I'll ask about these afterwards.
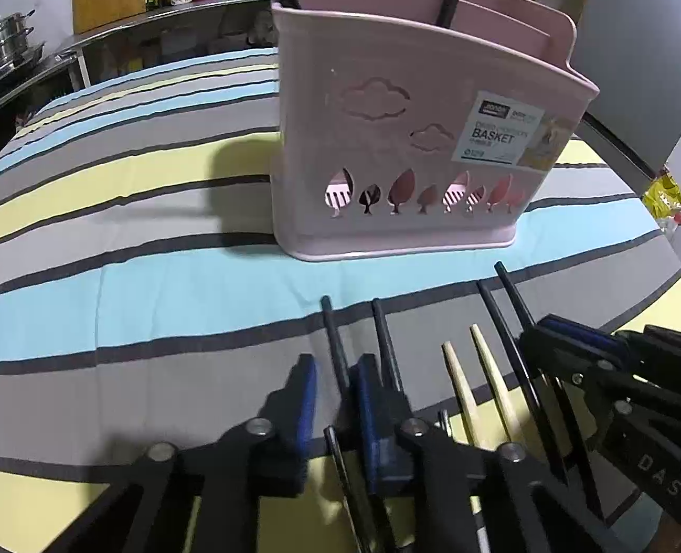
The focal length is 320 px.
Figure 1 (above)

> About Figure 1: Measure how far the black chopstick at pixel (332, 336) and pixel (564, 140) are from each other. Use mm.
144
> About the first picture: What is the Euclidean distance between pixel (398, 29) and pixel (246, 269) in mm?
116
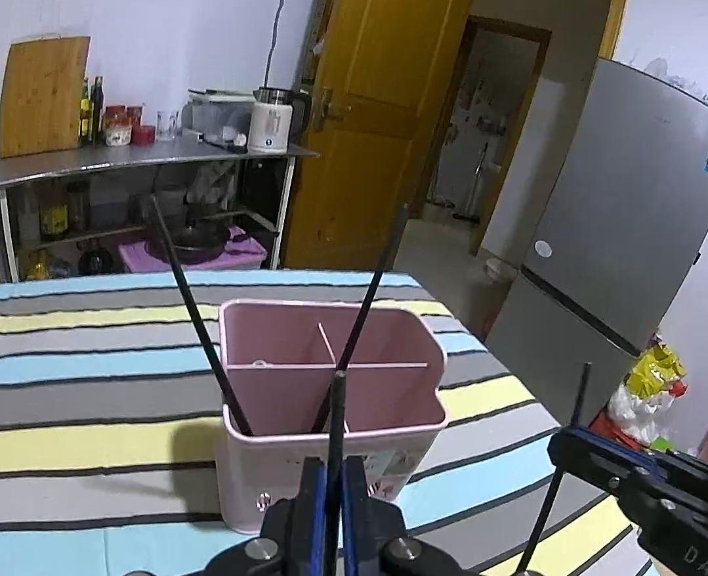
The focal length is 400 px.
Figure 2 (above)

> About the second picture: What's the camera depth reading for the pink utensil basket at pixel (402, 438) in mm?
240
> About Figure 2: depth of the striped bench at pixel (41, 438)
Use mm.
252
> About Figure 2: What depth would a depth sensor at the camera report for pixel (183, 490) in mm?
261
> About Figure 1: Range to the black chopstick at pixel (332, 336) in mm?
131
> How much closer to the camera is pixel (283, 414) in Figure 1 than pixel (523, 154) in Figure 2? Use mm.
2683
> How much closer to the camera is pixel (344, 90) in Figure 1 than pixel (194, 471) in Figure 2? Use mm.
189
